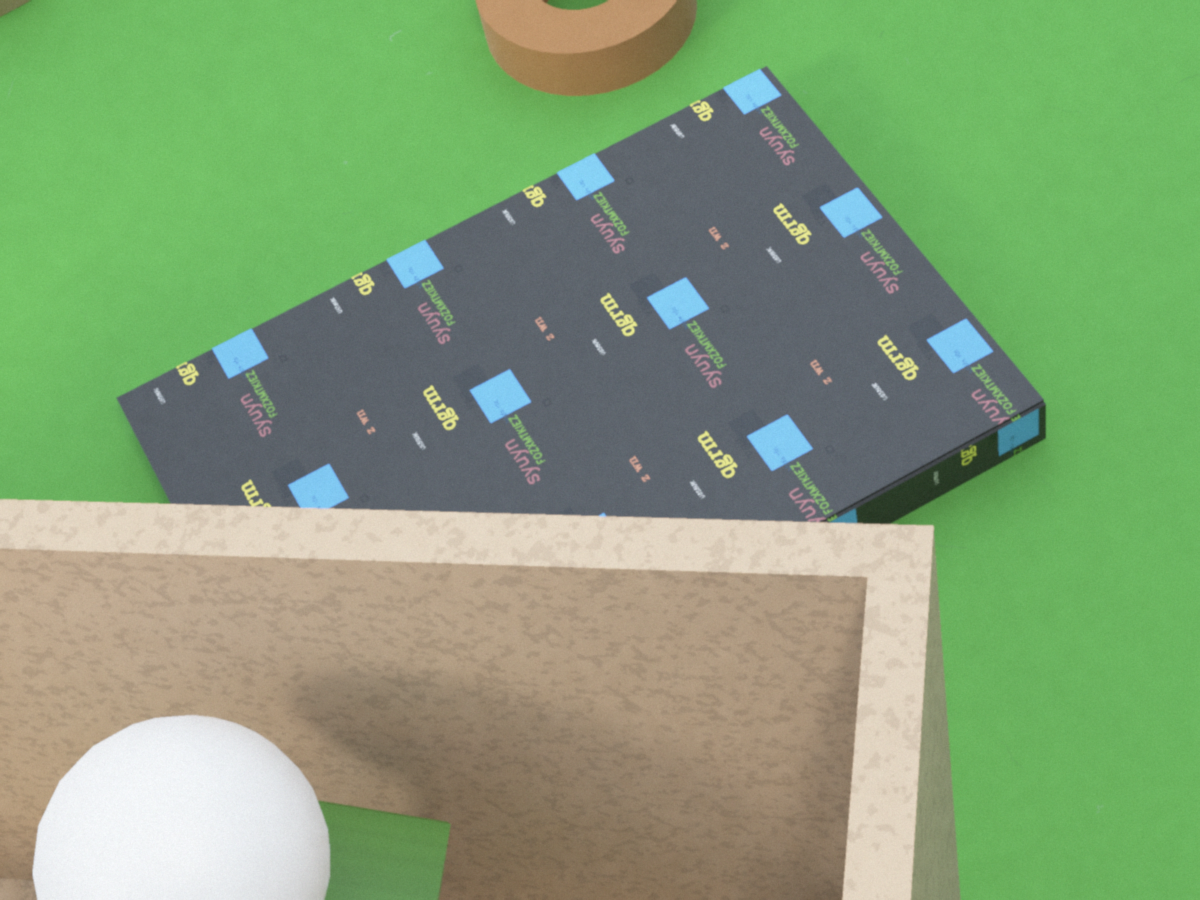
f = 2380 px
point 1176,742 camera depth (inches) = 23.0
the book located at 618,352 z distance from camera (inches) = 25.8
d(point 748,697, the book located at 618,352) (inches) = 7.8
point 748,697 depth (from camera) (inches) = 18.6
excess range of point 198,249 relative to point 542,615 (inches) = 10.5
